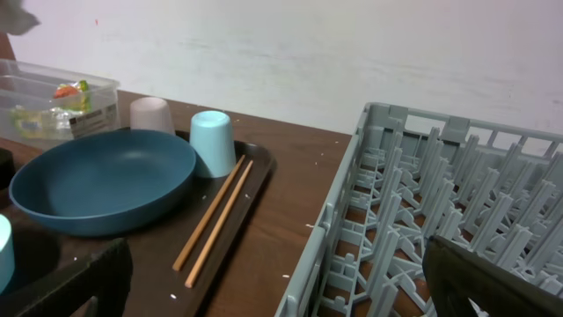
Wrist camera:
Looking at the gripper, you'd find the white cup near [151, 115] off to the left in this shot.
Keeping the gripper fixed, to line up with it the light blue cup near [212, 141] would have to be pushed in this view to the right.
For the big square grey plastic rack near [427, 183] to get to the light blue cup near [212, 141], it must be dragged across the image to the left.
